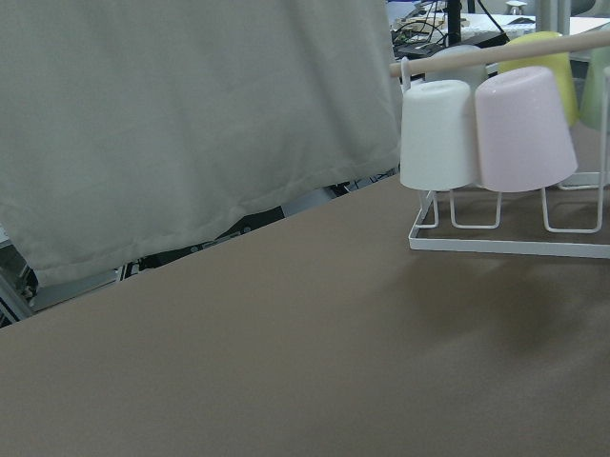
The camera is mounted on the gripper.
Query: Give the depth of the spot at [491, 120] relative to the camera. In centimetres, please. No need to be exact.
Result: 35
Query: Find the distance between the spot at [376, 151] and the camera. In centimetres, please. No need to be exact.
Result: 120
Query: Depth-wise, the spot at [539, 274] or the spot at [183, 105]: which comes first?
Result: spot at [539, 274]
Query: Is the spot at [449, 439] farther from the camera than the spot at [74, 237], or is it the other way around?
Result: spot at [74, 237]
